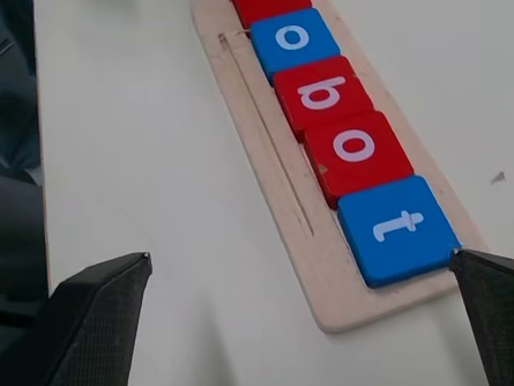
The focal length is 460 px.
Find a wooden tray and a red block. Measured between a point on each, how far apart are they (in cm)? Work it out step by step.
Wooden tray: pixel (343, 304), depth ≈ 14.9 cm
Red block: pixel (356, 154), depth ≈ 16.3 cm
Offset in the image plane ≈ 5.2 cm
Depth offset = 16.3 - 14.9 = 1.4 cm
Straight-line distance = sqrt(offset in the image plane^2 + depth offset^2) = sqrt(5.2^2 + 1.4^2) = 5.4 cm
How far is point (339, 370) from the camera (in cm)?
14.2
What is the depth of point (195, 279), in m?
0.158
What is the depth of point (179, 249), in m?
0.164
